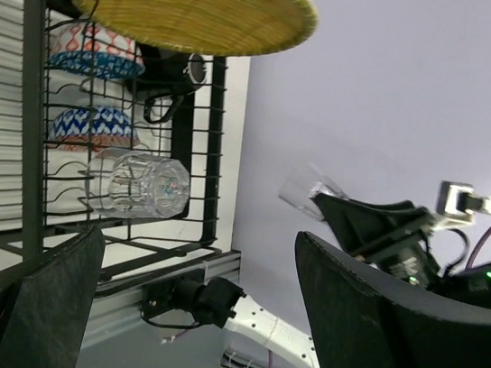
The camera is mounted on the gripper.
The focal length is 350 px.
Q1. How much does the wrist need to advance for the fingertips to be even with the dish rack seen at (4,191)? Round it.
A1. roughly 19 cm

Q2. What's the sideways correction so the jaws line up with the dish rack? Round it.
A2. 25 cm to the left

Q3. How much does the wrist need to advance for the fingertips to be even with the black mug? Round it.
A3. roughly 37 cm

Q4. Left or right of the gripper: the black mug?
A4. left

